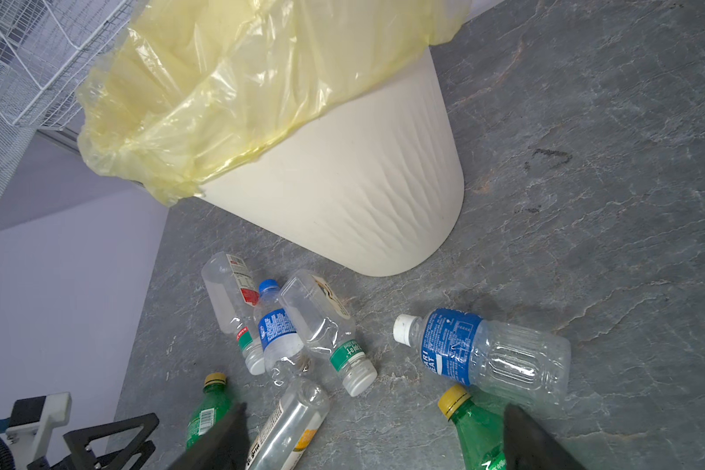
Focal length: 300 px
**Question:** Suppose the robot wants the Pocari bottle located at (512, 359) to leave its view as fast as possible. Should it rotate the camera right or left?
**Answer:** Left.

**Question:** Suppose the picture is rotated 270 degrees clockwise. Is the Pocari bottle located at (512, 359) then in the top or bottom half?
**Answer:** Top.

